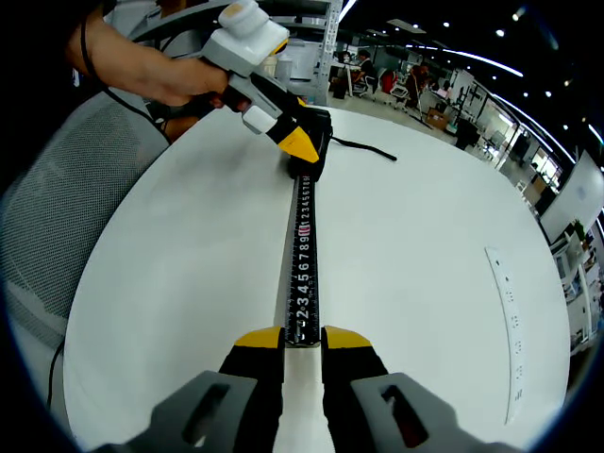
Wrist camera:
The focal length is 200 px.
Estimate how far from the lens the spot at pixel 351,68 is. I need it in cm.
Along the camera's viewing axis, the spot at pixel 351,68 is 283.9 centimeters out.
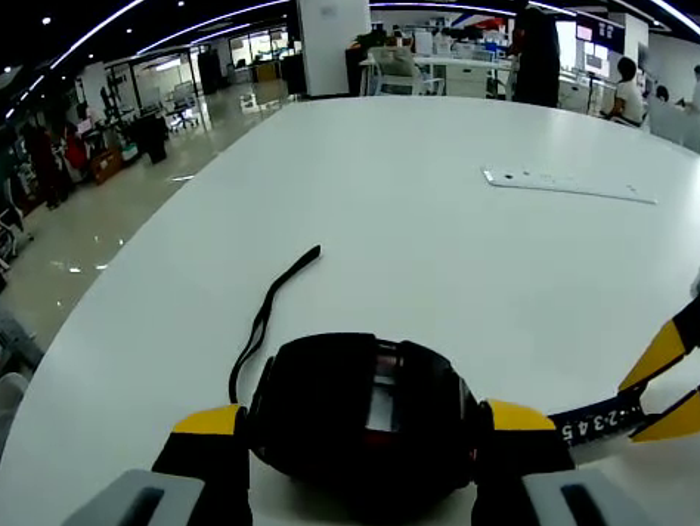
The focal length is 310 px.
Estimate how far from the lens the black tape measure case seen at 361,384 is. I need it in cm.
Along the camera's viewing axis, the black tape measure case seen at 361,384 is 8.2 centimeters out.
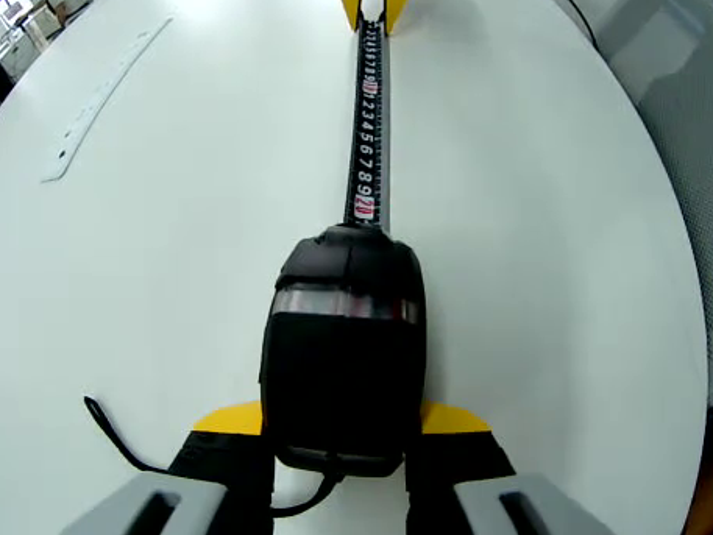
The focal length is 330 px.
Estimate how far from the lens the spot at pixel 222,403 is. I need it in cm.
Along the camera's viewing axis, the spot at pixel 222,403 is 14.8 centimeters out.
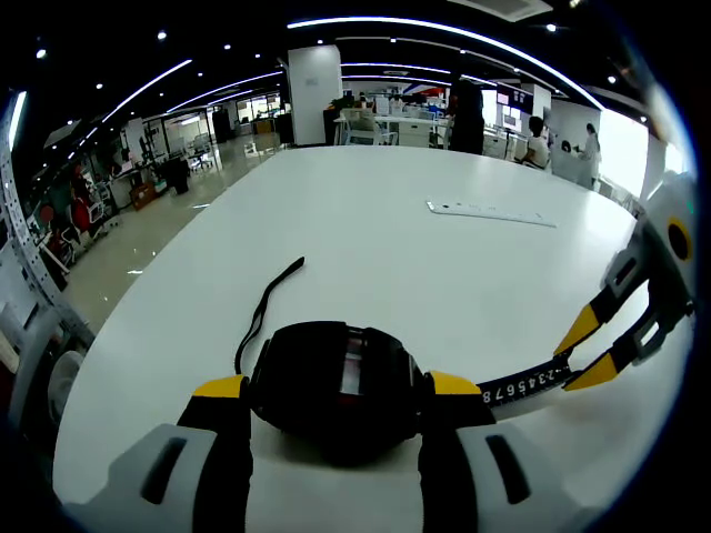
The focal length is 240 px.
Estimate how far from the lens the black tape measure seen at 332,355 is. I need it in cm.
Along the camera's viewing axis, the black tape measure seen at 332,355 is 8.2 centimeters out.
